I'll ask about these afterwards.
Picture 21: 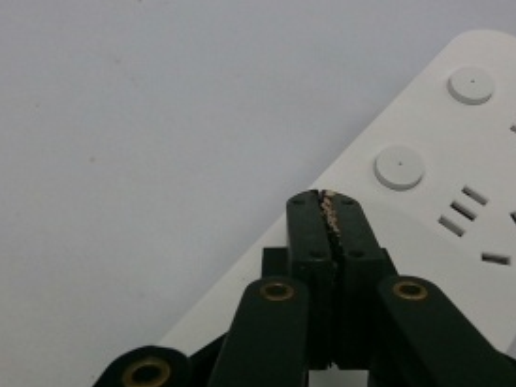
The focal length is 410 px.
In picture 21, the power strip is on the right.
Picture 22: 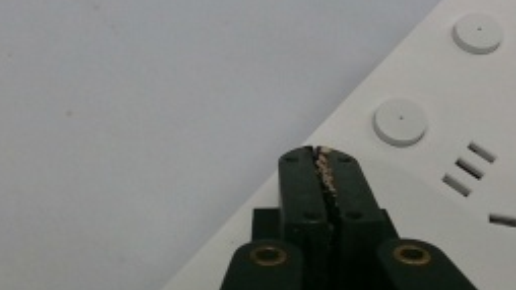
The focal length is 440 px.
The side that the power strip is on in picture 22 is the right.
